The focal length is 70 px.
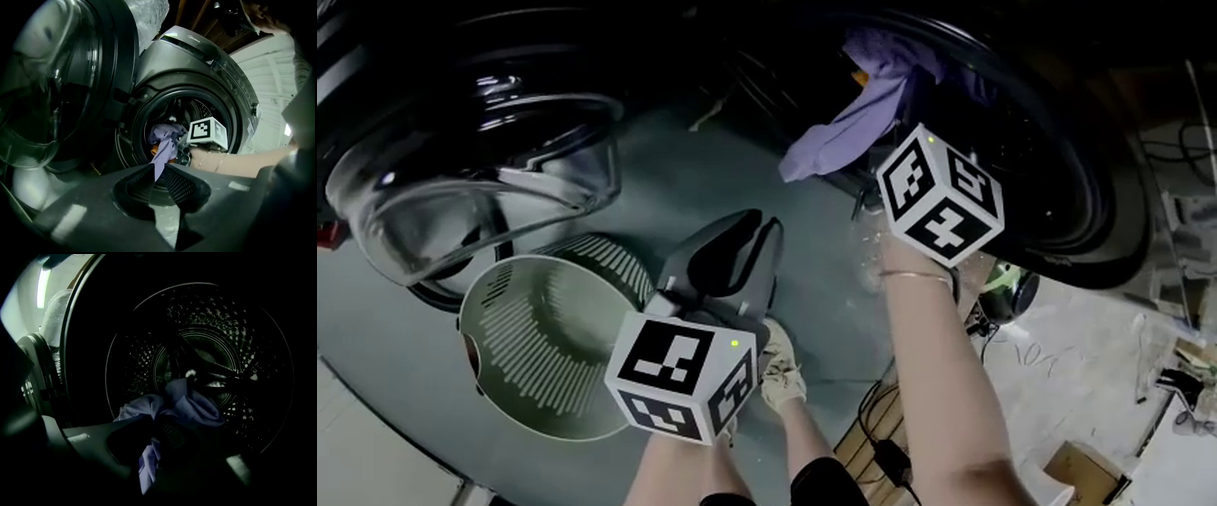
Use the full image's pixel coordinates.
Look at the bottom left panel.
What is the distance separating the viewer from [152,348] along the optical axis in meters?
0.407

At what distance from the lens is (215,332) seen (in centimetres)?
27.6

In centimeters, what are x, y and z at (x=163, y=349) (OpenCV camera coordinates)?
(4.4, -19.4, 45.2)

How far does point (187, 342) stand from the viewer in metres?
0.378

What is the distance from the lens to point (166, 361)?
45.6 centimetres

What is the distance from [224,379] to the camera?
315 mm

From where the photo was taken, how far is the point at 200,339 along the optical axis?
1.123 feet

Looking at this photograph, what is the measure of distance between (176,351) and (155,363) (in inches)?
6.25

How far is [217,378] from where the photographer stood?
33.1cm

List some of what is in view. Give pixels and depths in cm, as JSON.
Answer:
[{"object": "perforated drum", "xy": [207, 327], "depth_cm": 29.0}]

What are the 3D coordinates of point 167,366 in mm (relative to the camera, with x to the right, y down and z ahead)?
(67, -79, 454)

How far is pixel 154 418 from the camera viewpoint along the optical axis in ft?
0.309
